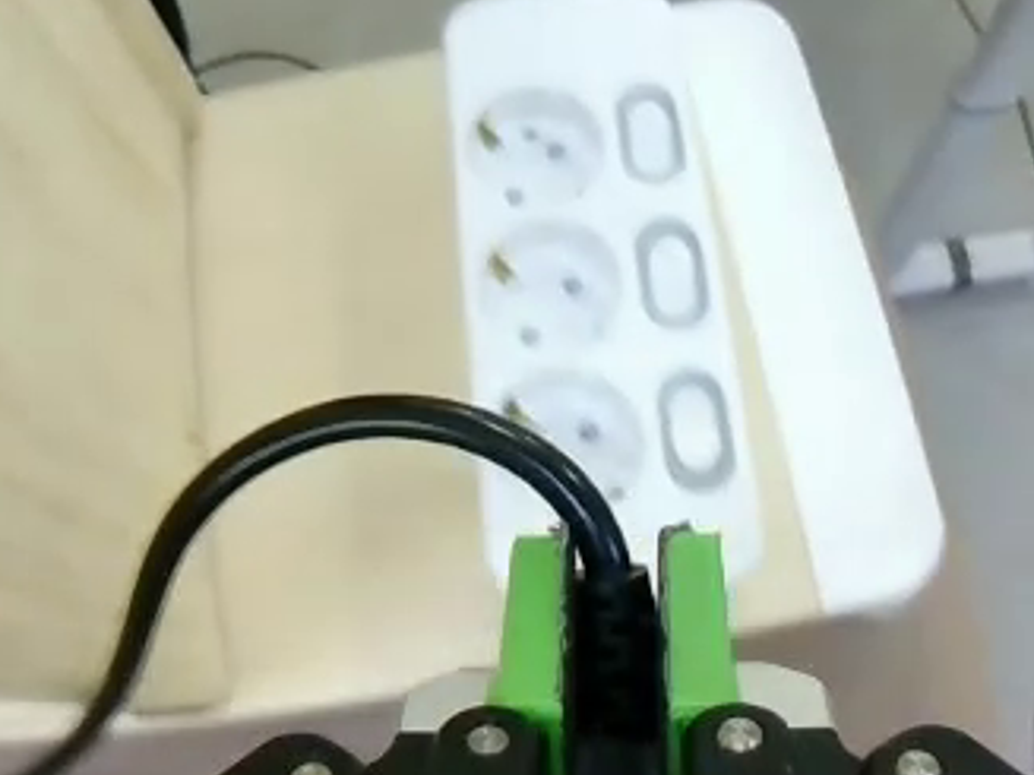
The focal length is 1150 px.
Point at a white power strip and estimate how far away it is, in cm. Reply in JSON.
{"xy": [589, 238], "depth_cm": 30.0}
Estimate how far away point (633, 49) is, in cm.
32.1
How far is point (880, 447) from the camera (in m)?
0.316
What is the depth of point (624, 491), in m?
0.275
